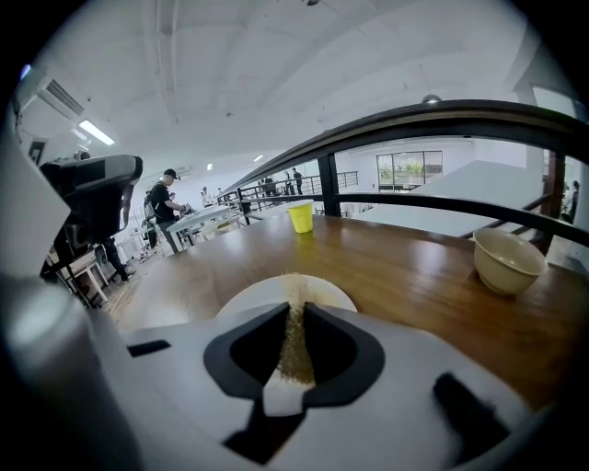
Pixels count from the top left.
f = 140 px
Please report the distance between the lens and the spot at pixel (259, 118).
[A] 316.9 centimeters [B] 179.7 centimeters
A
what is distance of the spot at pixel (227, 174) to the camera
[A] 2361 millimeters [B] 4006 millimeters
B
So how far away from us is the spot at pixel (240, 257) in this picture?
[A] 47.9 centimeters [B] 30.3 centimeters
B
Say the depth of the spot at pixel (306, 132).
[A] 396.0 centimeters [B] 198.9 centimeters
A
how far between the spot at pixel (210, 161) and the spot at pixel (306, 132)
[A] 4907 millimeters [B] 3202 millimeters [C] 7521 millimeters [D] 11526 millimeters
B
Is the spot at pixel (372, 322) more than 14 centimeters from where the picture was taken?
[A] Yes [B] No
B
